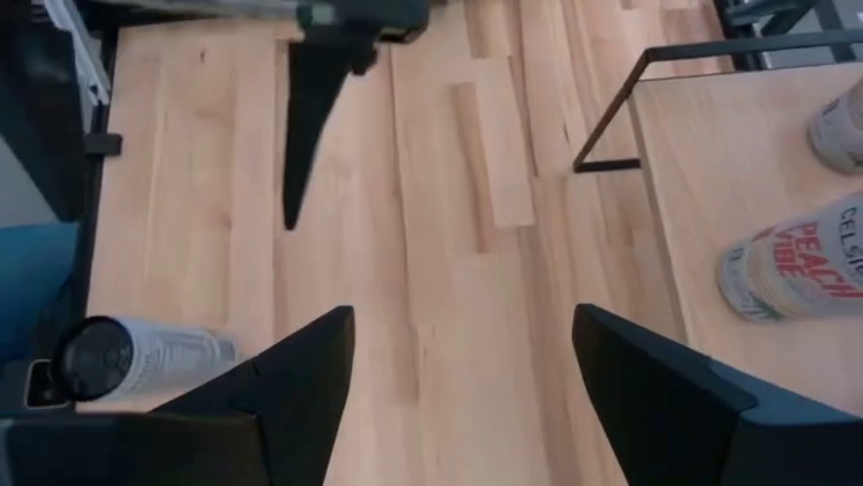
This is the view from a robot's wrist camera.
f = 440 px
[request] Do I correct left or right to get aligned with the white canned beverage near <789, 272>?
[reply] Right, as far as I can tell.
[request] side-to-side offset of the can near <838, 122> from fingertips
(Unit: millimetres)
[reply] 254 millimetres to the right, roughly.
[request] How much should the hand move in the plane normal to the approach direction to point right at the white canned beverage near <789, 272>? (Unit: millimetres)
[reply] Move the gripper 175 millimetres to the right and 35 millimetres down.
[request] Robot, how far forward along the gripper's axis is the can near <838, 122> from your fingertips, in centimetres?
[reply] Approx. 19.6 centimetres.
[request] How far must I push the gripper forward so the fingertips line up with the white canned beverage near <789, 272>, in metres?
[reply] 0.109 metres or so.
